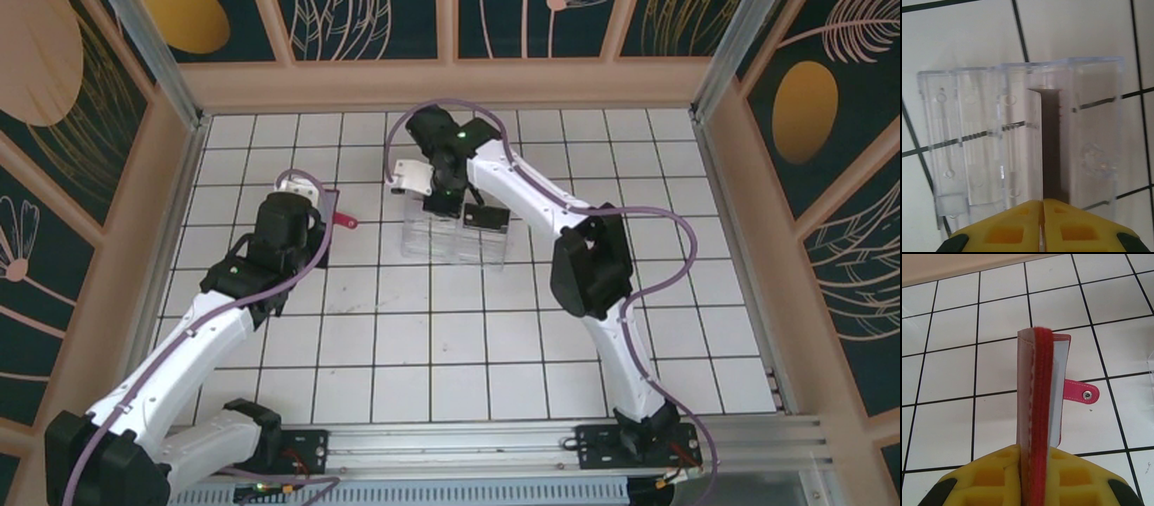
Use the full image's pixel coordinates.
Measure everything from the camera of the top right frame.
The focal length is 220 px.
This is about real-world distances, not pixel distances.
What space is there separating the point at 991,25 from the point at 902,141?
0.366 ft

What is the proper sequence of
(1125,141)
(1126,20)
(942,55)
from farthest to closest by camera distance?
(1125,141) > (1126,20) > (942,55)

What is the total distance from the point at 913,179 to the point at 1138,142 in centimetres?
20.5

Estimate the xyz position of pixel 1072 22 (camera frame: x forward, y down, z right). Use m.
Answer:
(0.178, -0.084, 0.037)

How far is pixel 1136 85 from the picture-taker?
199 millimetres

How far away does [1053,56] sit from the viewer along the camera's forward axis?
0.18 meters

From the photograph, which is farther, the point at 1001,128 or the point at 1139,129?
the point at 1139,129

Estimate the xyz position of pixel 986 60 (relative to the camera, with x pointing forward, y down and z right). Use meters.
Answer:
(0.172, -0.051, -0.032)

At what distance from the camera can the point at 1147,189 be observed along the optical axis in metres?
0.22

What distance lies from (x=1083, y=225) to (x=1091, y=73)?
14.1cm

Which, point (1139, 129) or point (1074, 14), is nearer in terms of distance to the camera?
point (1074, 14)

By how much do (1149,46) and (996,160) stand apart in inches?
6.71

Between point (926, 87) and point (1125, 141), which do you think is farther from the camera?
point (1125, 141)

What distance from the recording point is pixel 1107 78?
19.0 cm

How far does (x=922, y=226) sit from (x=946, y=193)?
3.6 centimetres

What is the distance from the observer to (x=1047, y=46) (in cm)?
17.8

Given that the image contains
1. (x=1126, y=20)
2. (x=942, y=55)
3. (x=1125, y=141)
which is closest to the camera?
(x=942, y=55)

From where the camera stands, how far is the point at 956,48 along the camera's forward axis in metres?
0.17

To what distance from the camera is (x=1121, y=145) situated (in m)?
0.21

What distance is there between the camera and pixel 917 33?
0.16m

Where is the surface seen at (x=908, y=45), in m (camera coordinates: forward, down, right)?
(0.160, -0.058, -0.086)

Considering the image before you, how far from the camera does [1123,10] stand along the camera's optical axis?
184mm

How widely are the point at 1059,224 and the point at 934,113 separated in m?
0.14
